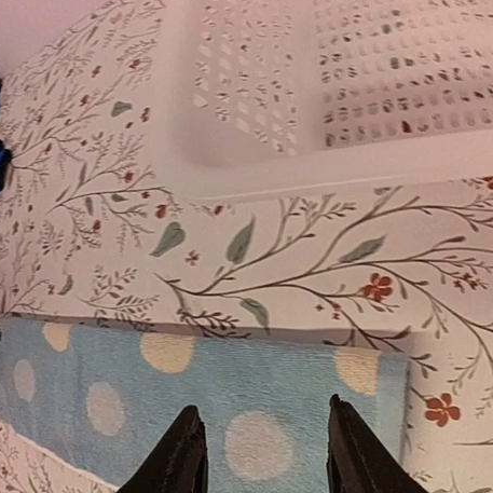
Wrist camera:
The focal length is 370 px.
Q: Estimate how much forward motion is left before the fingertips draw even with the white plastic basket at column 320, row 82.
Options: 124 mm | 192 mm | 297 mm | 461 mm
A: 192 mm
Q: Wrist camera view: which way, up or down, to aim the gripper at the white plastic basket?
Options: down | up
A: up
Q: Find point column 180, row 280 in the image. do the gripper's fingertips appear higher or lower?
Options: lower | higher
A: lower
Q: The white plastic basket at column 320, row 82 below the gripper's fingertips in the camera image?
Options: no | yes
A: no
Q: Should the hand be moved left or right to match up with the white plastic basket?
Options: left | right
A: right
